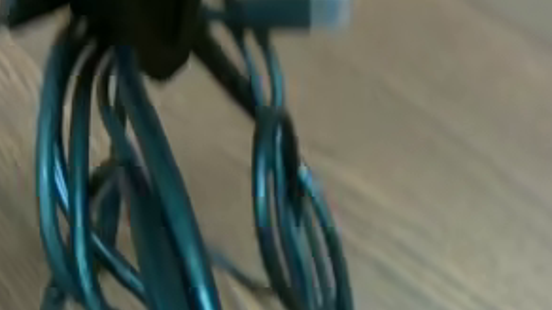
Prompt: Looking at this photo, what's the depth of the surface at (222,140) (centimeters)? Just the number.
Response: 41.1

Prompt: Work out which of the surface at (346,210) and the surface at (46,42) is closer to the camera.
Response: surface at (346,210)

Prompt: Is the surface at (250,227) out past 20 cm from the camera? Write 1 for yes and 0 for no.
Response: 1

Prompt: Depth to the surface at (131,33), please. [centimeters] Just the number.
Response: 16.8

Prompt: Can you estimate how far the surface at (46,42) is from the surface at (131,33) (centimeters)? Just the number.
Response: 31.2

